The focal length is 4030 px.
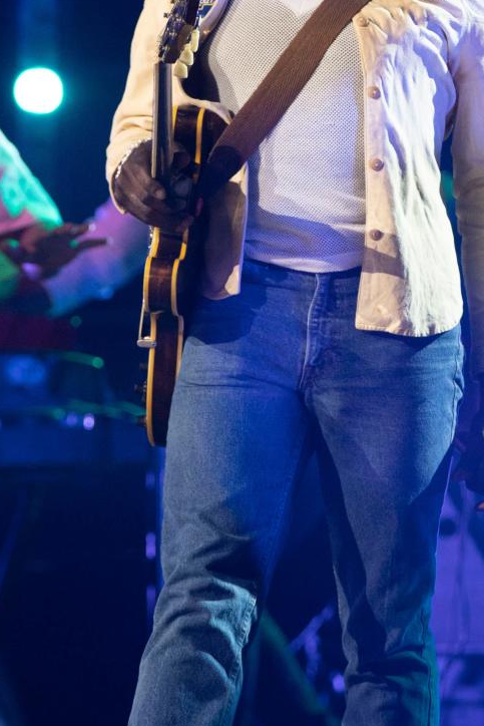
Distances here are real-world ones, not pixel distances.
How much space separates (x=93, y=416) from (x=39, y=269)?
1455mm

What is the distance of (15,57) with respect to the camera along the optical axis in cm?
1699

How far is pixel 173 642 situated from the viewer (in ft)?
18.7

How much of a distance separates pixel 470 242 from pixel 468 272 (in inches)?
2.0

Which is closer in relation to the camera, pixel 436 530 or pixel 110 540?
pixel 436 530

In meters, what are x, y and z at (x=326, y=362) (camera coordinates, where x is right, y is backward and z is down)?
(0.13, -6.05, 0.00)

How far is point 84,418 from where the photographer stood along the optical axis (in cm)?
1075

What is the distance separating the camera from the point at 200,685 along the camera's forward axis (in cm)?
568

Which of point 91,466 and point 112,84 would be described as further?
point 112,84

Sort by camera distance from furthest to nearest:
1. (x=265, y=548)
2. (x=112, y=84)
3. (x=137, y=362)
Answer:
(x=112, y=84)
(x=137, y=362)
(x=265, y=548)

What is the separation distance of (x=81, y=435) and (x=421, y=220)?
4.71 metres

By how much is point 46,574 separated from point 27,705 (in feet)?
1.35

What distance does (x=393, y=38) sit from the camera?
20.3 feet

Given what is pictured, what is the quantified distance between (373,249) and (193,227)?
27 cm

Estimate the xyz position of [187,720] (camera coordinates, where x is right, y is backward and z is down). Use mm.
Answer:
(-76, -5653, 500)

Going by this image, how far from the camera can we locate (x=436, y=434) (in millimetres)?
6111

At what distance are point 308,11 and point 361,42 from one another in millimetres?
169

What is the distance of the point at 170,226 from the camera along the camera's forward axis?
6.02 meters

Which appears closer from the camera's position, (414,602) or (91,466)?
(414,602)

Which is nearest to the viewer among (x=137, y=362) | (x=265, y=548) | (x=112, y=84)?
(x=265, y=548)

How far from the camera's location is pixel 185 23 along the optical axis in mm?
5979

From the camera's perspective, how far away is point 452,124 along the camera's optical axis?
6662mm

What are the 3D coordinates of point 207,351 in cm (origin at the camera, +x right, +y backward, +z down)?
(-5, -603, -2)
